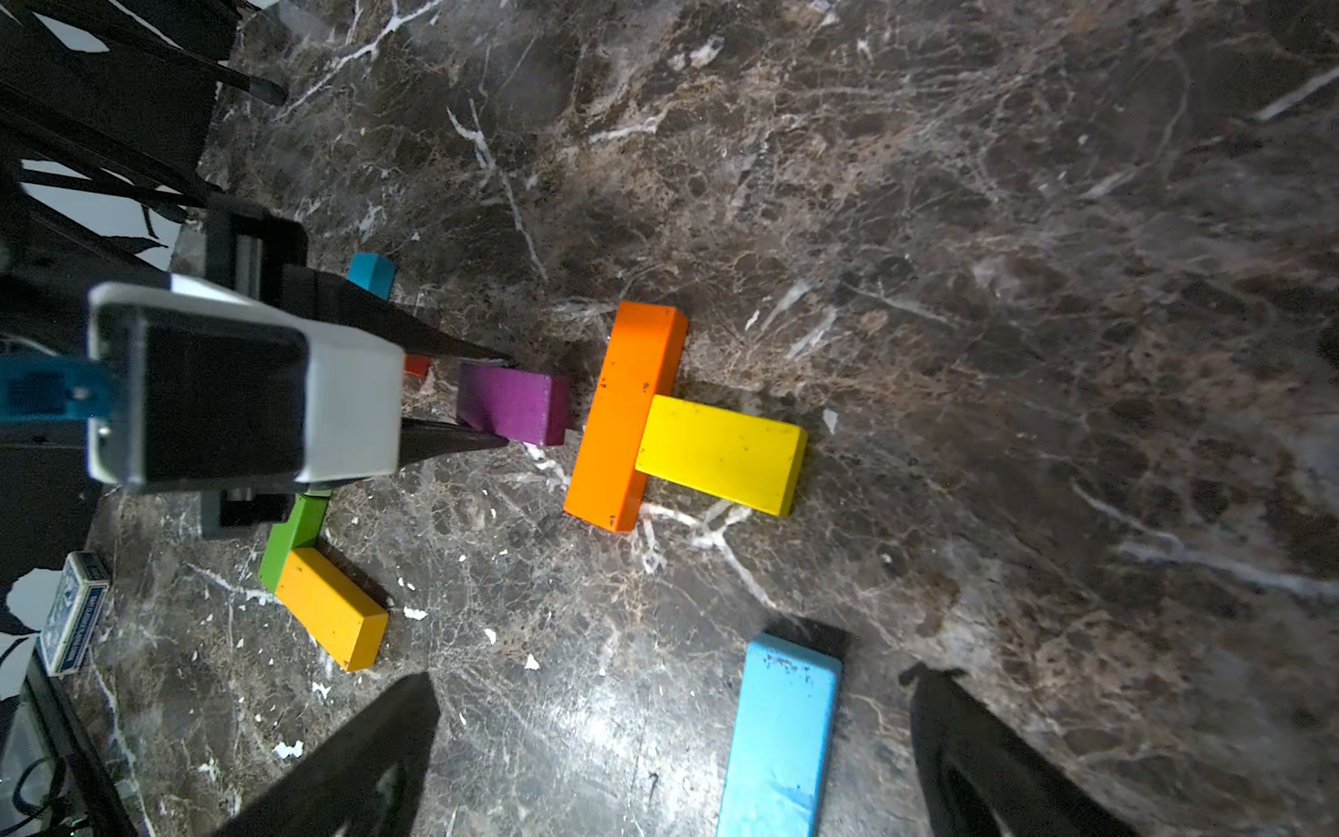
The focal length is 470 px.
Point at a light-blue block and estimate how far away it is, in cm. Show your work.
Position in the image: (792, 678)
Edge pixels: (733, 734), (827, 750)
Size in pixels = √((827 - 733)² + (750 - 734)²) = 95 px
Real size ≈ 2.9 cm
Depth = focal length × real size / size in pixels = 470 × 2.9 / 95 = 14.3 cm
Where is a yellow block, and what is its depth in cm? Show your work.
Position in the image: (732, 455)
Edge pixels: (643, 434), (798, 473)
Size in pixels = √((798 - 643)² + (473 - 434)²) = 160 px
Real size ≈ 6.1 cm
Depth = focal length × real size / size in pixels = 470 × 6.1 / 160 = 17.9 cm
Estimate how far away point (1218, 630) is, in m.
0.118
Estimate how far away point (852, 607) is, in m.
0.157
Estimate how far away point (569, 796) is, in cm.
19.4
